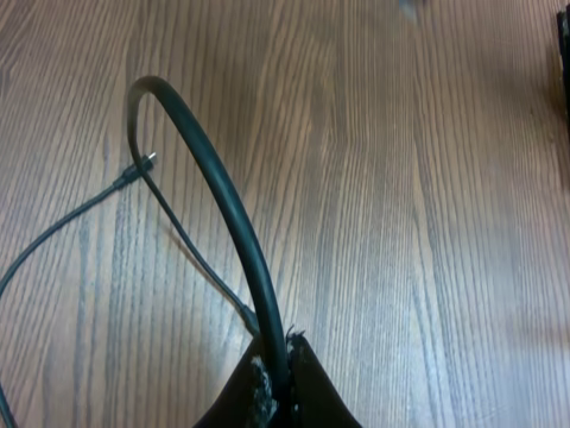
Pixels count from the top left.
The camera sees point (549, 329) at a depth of 37.3 cm.
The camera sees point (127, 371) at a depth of 27.8 cm.
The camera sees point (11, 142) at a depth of 29.9 cm.
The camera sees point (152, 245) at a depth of 30.4 cm.
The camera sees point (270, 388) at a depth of 7.5 cm.
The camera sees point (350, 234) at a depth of 34.7 cm.
